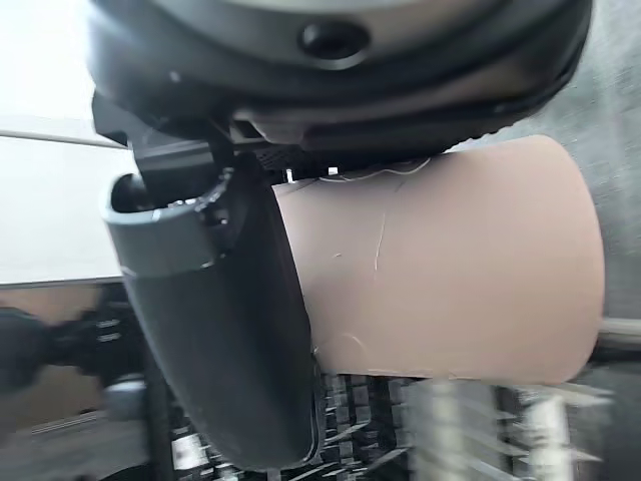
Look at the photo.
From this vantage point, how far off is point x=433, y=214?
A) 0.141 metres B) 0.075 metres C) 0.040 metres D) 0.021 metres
B) 0.075 metres
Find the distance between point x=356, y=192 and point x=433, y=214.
0.021 metres.
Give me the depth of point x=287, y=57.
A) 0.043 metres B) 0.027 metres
A) 0.043 metres
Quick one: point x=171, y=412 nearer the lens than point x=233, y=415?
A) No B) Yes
A) No
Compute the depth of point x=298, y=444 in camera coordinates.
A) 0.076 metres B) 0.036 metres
A) 0.076 metres
